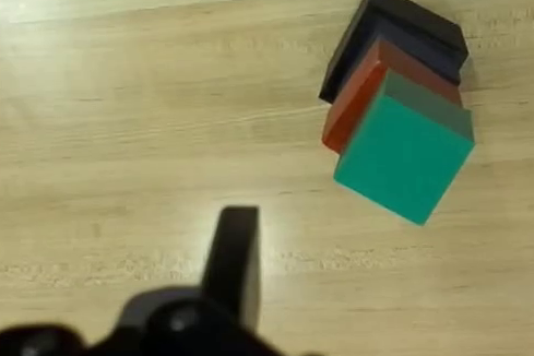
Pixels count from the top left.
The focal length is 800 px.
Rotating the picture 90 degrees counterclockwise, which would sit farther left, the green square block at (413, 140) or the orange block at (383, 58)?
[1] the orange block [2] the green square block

[1]

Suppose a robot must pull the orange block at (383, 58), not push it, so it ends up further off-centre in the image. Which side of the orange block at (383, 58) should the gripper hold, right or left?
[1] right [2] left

[1]

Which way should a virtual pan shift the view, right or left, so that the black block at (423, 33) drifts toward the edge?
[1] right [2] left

[2]

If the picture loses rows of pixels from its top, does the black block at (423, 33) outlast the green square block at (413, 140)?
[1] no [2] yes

[1]

